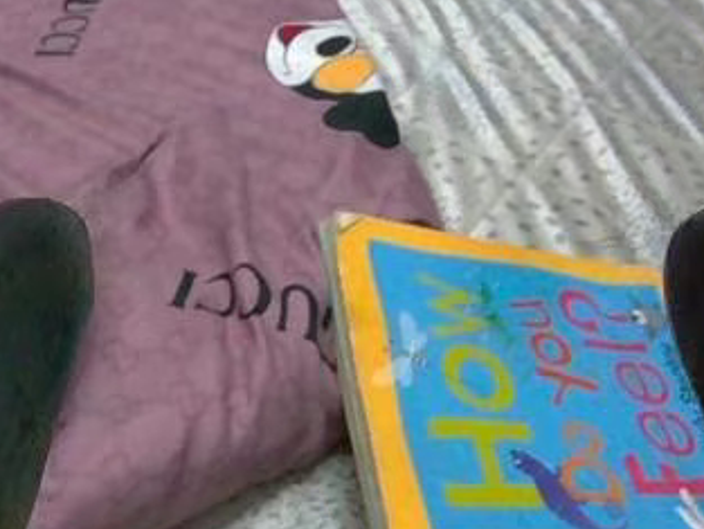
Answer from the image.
Prompt: Roughly how far is point [97, 86] from point [66, 145] in the actual scene? (Unit: mm) A rough figure will do. Answer in JSON.
Response: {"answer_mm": 58}

Prompt: From the camera, how far is point [603, 39]? (Unit: mm) A rough figure will do. Answer in JSON.
Response: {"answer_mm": 662}

Prompt: What is the depth value of point [52, 93]? (Unit: mm) A rough figure will do. Answer in JSON.
Response: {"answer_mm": 486}

Prompt: Next: point [66, 145] or point [480, 140], which is closer to the camera? Answer in JSON.
Response: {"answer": "point [66, 145]"}

